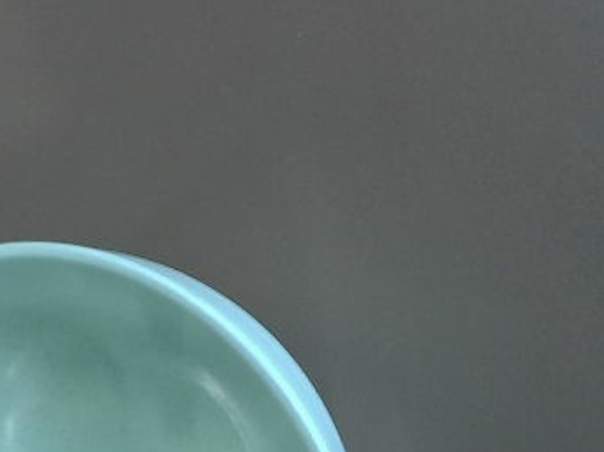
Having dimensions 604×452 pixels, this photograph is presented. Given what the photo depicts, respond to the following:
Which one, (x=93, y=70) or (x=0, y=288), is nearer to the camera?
(x=0, y=288)

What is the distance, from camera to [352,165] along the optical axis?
199 millimetres

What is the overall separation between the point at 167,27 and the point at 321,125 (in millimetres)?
49

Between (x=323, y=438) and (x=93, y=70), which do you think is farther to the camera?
(x=93, y=70)

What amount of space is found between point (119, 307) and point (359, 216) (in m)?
0.06

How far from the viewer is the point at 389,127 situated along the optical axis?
0.20m

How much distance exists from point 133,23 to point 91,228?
0.186ft

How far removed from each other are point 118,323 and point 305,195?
55 mm

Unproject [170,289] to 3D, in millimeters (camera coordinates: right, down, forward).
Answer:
(-31, 15, 194)

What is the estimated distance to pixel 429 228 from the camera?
196 millimetres

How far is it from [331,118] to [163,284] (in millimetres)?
58

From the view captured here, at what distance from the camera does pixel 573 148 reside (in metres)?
0.19

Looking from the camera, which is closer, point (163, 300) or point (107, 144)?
point (163, 300)

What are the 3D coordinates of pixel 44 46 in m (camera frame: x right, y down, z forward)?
(-0.071, -0.050, 0.219)

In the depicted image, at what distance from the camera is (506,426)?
0.639ft

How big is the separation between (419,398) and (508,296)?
33mm

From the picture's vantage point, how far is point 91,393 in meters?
0.20

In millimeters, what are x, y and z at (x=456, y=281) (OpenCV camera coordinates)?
(36, 13, 195)

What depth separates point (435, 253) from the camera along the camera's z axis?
19.6 centimetres

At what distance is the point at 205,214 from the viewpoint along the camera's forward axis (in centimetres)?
21.0

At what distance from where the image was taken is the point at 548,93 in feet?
0.61
